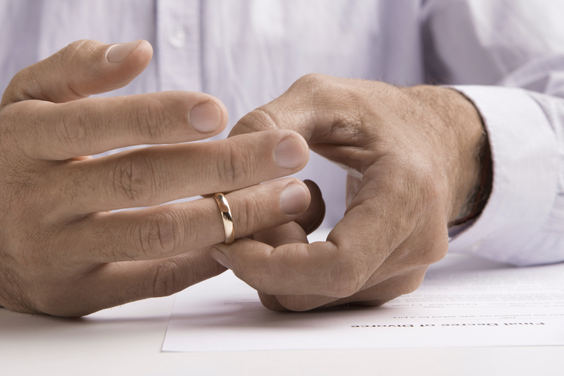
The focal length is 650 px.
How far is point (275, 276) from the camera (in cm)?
27.4
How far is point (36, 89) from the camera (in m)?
0.30
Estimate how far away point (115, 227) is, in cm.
28.7
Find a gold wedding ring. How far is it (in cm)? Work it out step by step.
Position in the image: (226, 217)
Edge pixels: (220, 193), (232, 242)
Span in pixels = sqrt((232 - 220)^2 + (242 - 193)^2) = 50 px
Actual span ≈ 2.2 cm
Depth = focal length * actual span / span in pixels = 650 * 2.2 / 50 = 28.6 cm
